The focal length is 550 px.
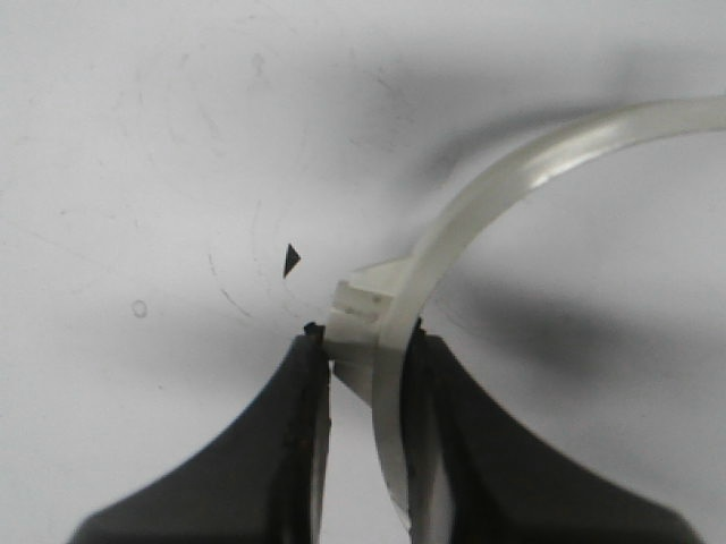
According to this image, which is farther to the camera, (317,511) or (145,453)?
(145,453)

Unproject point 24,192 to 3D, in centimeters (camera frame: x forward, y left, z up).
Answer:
(17.3, 10.5, 1.7)

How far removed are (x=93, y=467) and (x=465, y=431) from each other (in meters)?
0.158

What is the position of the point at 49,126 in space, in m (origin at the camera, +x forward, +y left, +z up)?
(0.169, 0.095, 0.036)

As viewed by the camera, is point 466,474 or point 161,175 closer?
point 466,474

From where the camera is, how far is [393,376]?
0.123 m

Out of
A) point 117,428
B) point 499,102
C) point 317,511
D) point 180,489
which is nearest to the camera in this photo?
point 180,489

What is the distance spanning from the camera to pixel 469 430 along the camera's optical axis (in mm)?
82

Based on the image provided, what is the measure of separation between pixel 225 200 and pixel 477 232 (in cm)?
8.4

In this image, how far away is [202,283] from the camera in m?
0.174

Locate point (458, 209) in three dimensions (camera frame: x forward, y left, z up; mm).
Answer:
(117, -20, 8)

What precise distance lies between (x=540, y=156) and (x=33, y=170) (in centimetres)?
14.9

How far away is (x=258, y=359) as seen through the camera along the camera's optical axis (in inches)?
6.98

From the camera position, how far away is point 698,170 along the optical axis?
6.14 inches

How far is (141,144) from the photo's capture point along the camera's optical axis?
168mm

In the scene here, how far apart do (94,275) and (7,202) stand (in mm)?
35

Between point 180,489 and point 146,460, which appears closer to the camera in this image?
point 180,489

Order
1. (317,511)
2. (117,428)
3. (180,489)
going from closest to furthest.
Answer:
(180,489) → (317,511) → (117,428)

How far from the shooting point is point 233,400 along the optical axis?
0.180 metres

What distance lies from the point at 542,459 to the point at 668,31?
0.128m

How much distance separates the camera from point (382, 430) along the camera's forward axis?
12.6 centimetres

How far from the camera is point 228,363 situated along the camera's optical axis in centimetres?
17.8

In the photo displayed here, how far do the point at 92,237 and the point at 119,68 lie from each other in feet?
0.170
